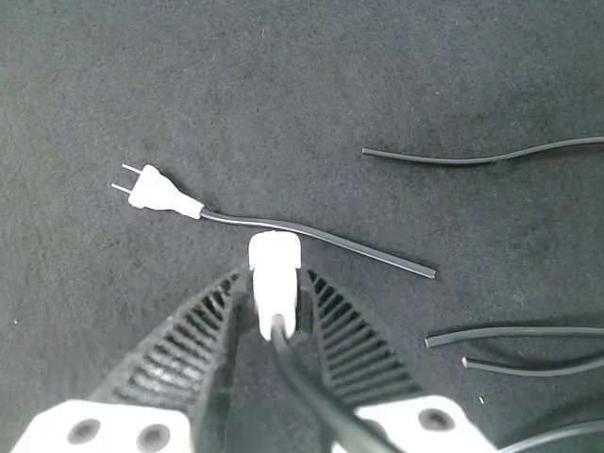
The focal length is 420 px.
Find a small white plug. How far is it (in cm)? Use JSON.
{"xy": [154, 192], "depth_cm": 24.1}
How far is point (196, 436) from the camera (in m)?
0.075
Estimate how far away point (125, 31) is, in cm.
26.1
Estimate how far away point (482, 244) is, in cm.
20.6
